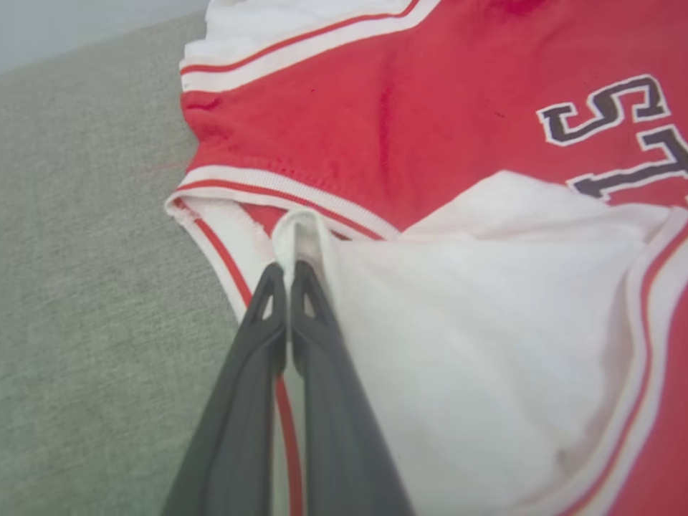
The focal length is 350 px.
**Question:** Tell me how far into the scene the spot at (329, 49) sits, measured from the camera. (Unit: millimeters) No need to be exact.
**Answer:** Around 175 millimetres.

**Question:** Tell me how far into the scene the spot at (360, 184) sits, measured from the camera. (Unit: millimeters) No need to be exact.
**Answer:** Around 141 millimetres.

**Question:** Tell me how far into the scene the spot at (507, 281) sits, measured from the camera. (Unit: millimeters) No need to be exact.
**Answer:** Around 120 millimetres.

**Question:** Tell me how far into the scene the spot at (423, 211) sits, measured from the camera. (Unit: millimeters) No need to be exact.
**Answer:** Around 137 millimetres.

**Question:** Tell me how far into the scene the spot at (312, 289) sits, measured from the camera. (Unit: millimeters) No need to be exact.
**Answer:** Around 93 millimetres.

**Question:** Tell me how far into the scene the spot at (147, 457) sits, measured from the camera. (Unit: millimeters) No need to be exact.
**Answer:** Around 101 millimetres.

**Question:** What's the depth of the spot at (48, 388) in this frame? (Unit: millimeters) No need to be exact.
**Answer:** Around 107 millimetres.

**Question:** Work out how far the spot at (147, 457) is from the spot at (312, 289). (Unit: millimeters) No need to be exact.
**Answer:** Around 73 millimetres.

